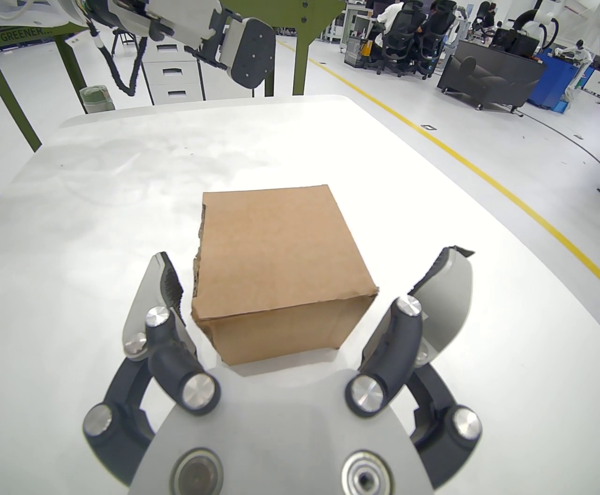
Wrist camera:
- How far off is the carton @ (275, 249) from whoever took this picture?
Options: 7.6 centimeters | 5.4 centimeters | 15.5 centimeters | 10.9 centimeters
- 10.9 centimeters
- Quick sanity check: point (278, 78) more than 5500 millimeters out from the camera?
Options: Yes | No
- No
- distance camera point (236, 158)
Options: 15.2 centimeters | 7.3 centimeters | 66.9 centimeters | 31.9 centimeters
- 31.9 centimeters
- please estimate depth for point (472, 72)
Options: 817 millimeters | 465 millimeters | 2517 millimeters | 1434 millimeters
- 2517 millimeters
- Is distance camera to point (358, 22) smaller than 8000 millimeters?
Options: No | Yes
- Yes
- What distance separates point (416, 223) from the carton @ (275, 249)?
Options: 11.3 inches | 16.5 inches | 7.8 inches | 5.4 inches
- 7.8 inches
